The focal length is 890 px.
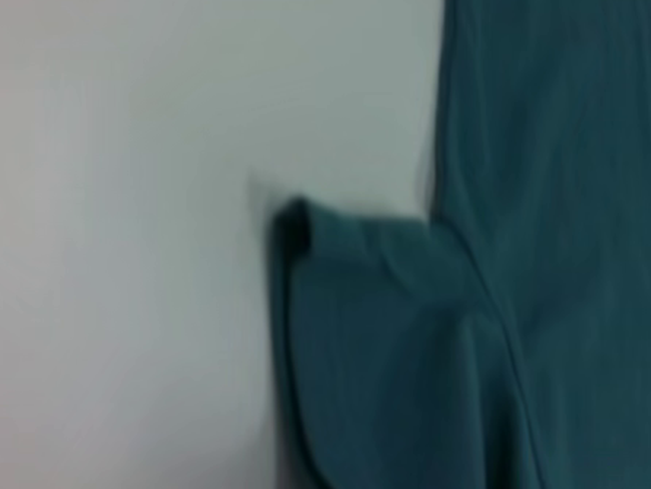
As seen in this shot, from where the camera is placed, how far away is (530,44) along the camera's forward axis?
0.420 metres

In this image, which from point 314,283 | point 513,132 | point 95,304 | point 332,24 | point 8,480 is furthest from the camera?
point 513,132

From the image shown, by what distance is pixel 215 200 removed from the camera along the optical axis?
0.249 metres

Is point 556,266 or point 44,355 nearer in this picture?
point 44,355

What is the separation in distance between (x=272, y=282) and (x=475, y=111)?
148mm

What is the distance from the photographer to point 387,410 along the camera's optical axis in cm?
26.4

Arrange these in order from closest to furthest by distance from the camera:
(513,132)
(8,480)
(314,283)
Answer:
1. (8,480)
2. (314,283)
3. (513,132)

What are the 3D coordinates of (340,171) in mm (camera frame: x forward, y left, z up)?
(293, -5, 24)

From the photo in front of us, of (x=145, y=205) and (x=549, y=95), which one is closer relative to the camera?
(x=145, y=205)

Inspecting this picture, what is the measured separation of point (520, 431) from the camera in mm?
295

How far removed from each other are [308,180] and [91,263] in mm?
88

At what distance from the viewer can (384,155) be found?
31.4 cm

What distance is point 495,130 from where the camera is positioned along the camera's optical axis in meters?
0.368

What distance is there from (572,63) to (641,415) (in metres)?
0.177

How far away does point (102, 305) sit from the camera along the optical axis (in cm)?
21.1

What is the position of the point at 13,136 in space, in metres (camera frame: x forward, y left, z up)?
(0.210, 0.074, 0.026)

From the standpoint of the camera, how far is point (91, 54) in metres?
0.235

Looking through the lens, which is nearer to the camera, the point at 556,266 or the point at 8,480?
the point at 8,480

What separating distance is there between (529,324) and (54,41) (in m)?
0.196

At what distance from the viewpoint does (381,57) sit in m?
0.335

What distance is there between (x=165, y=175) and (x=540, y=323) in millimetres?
166

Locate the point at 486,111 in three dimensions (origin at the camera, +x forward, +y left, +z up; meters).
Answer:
(0.369, -0.067, 0.055)

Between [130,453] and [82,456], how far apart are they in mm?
12
